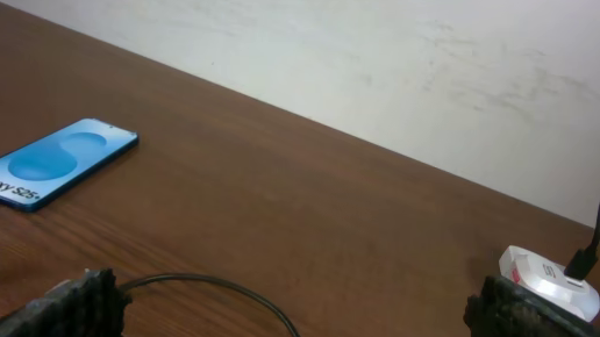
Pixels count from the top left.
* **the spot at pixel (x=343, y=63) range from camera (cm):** 59.1
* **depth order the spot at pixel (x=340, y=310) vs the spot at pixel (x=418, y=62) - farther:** spot at pixel (x=418, y=62)
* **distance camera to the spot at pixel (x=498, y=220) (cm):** 52.4
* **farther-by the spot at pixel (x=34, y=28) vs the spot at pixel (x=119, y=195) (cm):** 31.2
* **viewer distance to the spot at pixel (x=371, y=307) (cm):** 33.2
